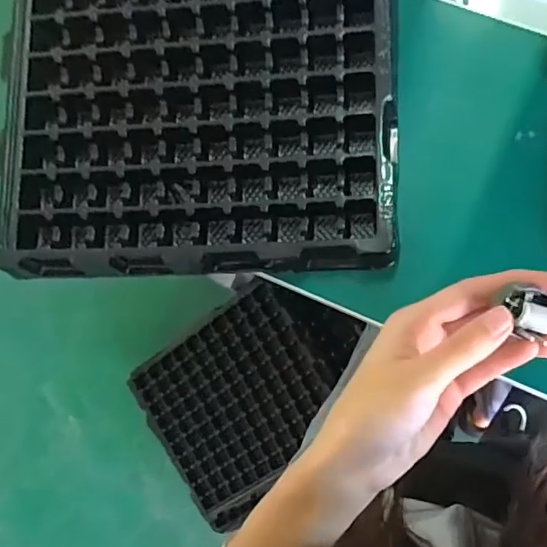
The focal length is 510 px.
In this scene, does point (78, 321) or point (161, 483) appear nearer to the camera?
point (161, 483)

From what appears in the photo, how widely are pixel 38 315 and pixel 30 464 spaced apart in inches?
15.03

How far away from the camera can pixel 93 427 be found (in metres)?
1.30

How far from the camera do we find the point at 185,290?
1246 millimetres

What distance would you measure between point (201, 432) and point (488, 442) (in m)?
0.70

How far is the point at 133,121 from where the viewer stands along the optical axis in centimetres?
52.1

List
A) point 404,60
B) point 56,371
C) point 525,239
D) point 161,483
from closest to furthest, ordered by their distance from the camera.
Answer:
point 525,239, point 404,60, point 161,483, point 56,371

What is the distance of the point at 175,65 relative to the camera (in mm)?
517

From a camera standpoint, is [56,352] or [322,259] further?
[56,352]

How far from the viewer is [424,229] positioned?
1.455 feet

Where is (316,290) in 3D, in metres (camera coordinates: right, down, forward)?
(0.042, 0.020, 0.454)

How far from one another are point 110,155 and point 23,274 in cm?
13.8

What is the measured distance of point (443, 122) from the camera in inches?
18.24

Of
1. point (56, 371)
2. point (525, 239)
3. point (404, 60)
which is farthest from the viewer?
point (56, 371)

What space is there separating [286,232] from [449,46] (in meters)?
0.22

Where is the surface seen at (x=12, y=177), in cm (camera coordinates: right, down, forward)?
(-22.7, -7.7, 52.2)

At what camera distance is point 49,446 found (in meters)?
1.32

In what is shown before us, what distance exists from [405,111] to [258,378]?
25.23 inches

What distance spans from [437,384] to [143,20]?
0.45 meters

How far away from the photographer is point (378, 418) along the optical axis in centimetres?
23.0

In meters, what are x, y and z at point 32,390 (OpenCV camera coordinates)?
(-0.597, 0.319, 1.380)

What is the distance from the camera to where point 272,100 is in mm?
489

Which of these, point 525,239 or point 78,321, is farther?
point 78,321
